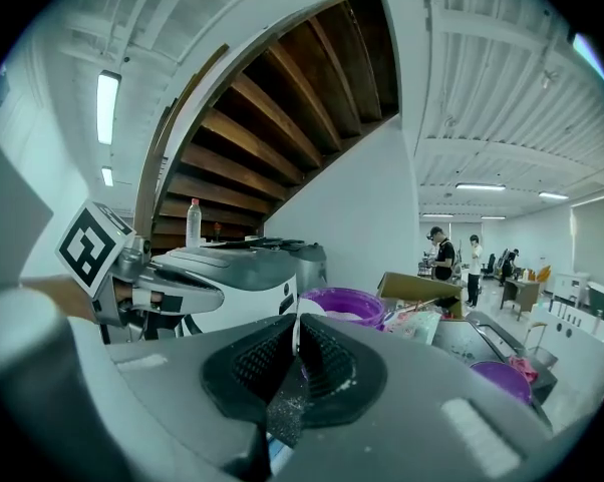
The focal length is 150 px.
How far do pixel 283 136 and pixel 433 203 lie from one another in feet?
13.515

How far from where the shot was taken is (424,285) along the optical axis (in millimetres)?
793

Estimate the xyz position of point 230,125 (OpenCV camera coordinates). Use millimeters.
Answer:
(-463, -745, 784)

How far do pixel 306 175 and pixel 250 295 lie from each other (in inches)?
58.12

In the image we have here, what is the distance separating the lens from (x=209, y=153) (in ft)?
2.947

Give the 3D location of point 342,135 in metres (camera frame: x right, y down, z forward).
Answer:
(0.417, -1.080, 1.343)

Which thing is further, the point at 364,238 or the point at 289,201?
the point at 289,201

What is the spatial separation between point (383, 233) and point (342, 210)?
46.5cm

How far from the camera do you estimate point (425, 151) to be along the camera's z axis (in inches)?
65.80

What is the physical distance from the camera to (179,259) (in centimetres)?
48.5

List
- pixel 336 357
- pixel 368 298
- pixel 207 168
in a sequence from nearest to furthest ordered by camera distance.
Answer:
pixel 336 357
pixel 368 298
pixel 207 168

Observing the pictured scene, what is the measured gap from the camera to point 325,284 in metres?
1.312

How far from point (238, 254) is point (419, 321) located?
22.90 inches

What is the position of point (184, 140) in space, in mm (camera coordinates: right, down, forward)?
(-672, -572, 637)

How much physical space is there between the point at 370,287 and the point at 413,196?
38.57 inches

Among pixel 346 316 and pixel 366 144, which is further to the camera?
pixel 366 144

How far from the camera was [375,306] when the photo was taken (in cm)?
26.7

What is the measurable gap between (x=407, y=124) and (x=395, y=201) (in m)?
0.836

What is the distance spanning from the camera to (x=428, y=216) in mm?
3386

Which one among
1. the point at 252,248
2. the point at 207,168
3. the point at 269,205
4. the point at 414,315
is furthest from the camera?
the point at 269,205

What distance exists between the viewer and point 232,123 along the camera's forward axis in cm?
79.2

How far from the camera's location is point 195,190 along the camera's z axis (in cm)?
104.6
